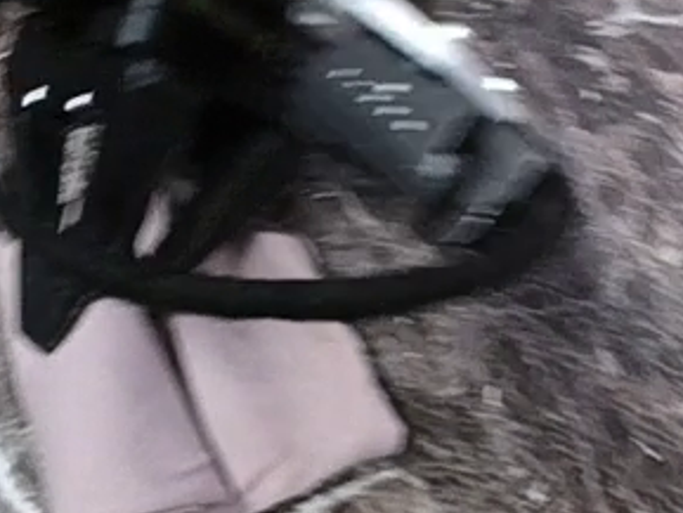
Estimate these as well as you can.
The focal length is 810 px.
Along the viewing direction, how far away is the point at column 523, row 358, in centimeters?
About 23.7 cm

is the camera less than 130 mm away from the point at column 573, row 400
No

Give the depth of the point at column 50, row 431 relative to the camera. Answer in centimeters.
About 18.5 cm

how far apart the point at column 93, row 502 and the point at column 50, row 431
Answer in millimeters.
About 23 mm

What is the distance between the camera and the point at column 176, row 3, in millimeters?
About 169 mm

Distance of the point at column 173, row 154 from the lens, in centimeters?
About 18.6 cm

